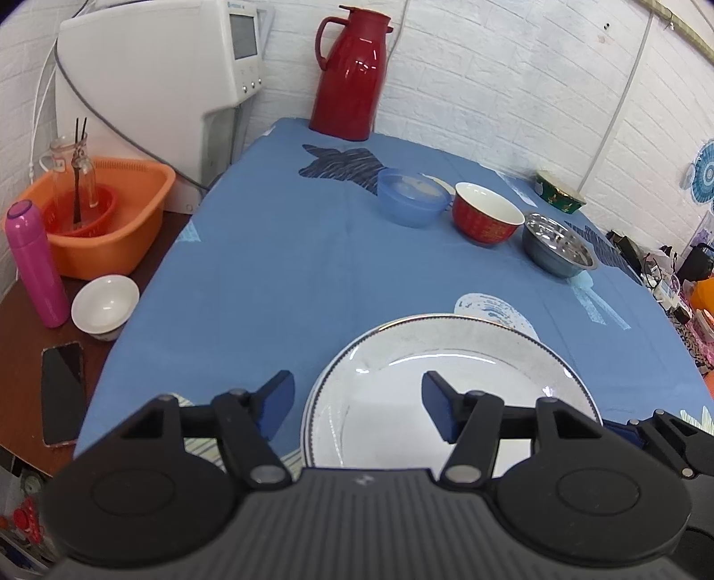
less depth (the white dispenser vs the surface at (433, 270)):
surface at (433, 270)
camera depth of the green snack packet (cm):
Not found.
the orange basin at (132, 227) depth (cm):
38.4
camera-to-red thermos jug distance (cm):
56.5
green bowl (x, y):
(560, 192)
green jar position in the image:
Not in frame.
